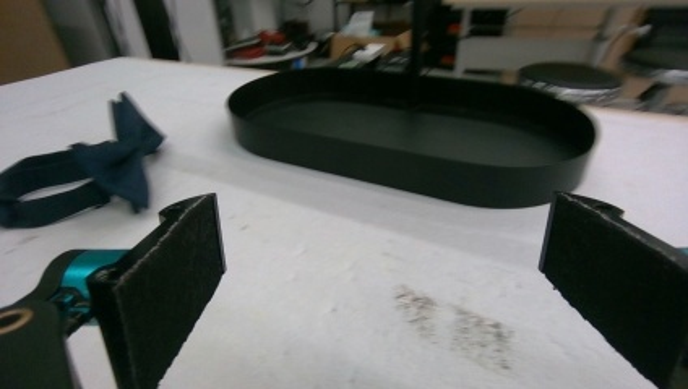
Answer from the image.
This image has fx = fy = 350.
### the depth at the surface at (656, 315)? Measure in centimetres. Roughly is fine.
The camera is 6 centimetres from the surface at (656, 315).

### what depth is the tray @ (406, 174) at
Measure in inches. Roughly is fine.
The tray @ (406, 174) sits about 9 inches away.

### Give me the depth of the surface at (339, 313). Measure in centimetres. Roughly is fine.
15 centimetres, roughly.

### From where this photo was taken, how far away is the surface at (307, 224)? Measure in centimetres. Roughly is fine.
About 21 centimetres from the camera.

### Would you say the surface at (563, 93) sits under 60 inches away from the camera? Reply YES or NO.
YES.

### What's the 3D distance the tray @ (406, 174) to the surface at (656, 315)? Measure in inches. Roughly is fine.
7 inches

